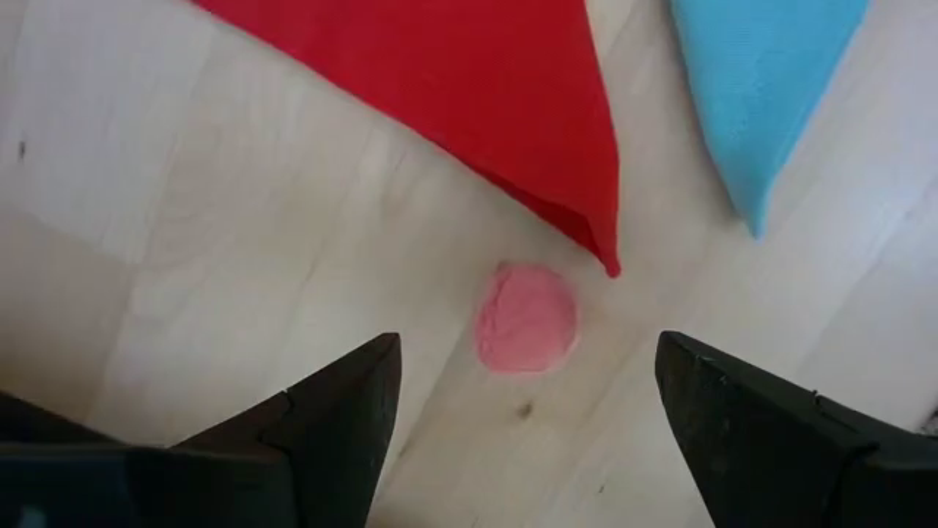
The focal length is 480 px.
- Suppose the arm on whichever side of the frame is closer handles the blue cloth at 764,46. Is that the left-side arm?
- No
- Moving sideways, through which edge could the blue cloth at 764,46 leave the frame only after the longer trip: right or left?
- Left
